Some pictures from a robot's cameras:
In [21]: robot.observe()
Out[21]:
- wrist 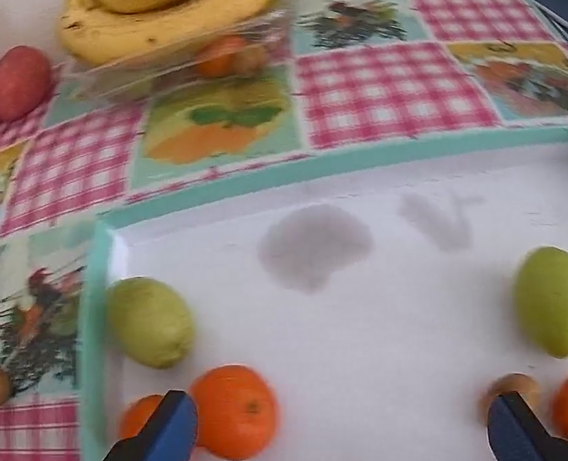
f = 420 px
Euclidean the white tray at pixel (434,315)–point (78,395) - 7 inches
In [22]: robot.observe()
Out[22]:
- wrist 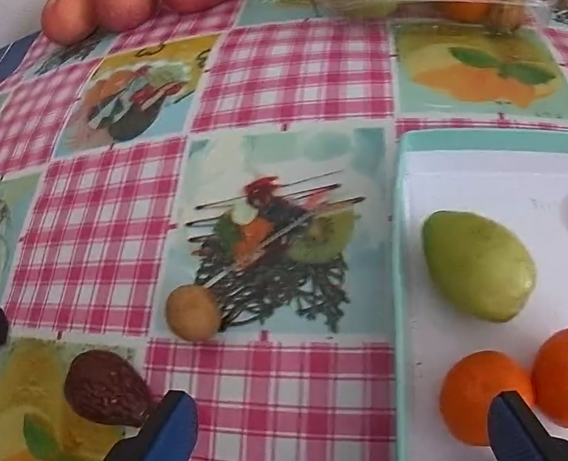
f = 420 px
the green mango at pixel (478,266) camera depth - 6 inches
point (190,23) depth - 13 inches
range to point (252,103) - 10 inches
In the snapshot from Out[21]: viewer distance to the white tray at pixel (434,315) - 7 inches
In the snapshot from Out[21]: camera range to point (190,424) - 4 inches
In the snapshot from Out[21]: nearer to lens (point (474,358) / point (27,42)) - Point (474,358)
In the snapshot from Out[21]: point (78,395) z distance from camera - 8 inches
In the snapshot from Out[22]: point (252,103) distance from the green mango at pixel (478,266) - 7 inches
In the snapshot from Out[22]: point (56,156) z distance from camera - 11 inches
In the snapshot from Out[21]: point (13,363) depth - 8 inches
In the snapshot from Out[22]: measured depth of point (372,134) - 9 inches
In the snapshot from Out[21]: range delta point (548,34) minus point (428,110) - 2 inches
